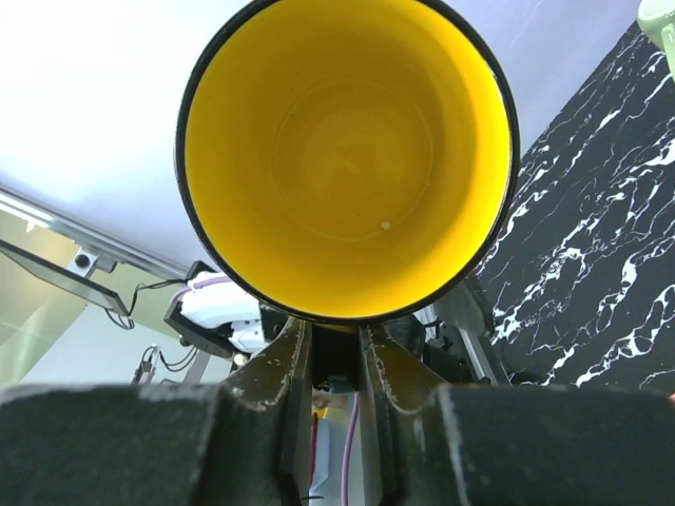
| the spot at pixel (497, 314) depth estimate (mm) | 554 |
| point-to-point distance the spot at pixel (302, 179)–the spot at pixel (126, 312) (mm) | 827 |
| the spot at pixel (348, 234) depth estimate (mm) | 149 |
| the spot at pixel (302, 179) distance from viewpoint (mm) | 144 |
